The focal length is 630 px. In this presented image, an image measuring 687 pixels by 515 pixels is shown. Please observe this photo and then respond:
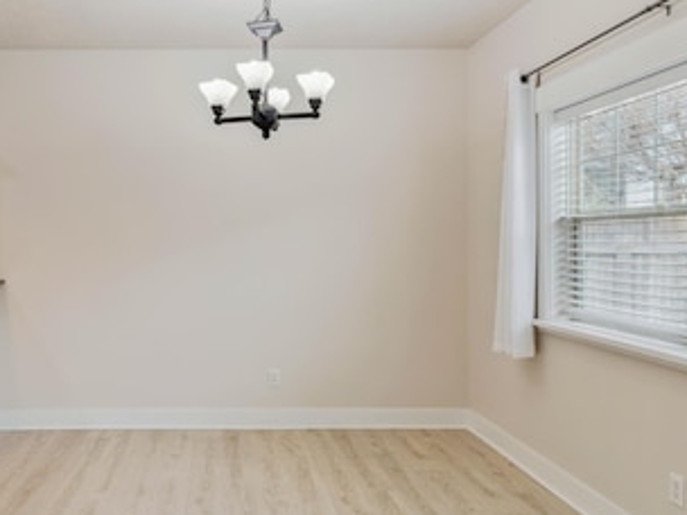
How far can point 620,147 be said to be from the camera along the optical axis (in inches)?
126

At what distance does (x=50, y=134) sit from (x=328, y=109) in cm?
201

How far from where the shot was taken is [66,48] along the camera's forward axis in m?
4.22

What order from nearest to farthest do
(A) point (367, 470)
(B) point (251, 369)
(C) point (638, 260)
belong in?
(C) point (638, 260) → (A) point (367, 470) → (B) point (251, 369)

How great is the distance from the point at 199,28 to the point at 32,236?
1.87m

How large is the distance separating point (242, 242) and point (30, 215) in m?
1.54

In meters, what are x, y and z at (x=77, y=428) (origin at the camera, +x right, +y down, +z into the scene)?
(-1.91, 1.22, 4.28)

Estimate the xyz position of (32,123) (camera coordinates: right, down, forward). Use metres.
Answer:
(-2.23, -0.96, 4.22)

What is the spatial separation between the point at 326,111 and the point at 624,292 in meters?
2.32

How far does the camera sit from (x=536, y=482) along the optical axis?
374 cm

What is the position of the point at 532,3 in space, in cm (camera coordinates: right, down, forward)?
(104, -147, 385)

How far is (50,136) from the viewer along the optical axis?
4.25 meters

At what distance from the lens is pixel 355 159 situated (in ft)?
15.2

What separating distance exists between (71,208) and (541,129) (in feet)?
10.2

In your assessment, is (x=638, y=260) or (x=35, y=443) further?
(x=35, y=443)

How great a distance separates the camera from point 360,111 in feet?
15.2

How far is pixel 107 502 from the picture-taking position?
3.10 m

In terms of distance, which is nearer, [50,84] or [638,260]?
[638,260]

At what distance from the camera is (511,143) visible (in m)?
3.78

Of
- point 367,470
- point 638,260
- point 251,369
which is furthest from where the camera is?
point 251,369

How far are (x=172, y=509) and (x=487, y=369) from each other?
2345 mm

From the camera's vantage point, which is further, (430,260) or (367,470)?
(430,260)

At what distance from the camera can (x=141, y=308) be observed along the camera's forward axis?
14.4ft
